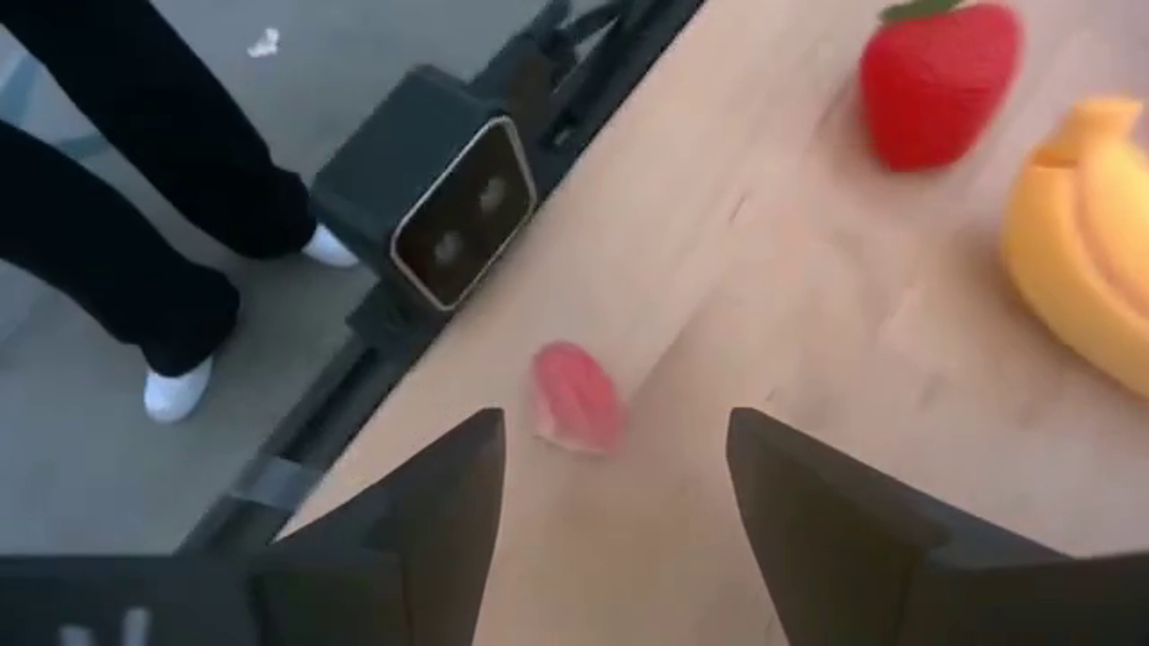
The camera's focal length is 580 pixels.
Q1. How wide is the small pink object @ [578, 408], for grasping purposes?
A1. Around 0.024 m

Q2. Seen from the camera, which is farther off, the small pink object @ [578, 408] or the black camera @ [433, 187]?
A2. The small pink object

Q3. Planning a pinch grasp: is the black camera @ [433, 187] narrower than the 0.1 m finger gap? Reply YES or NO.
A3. YES

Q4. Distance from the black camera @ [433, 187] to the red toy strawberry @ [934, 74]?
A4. Around 0.136 m

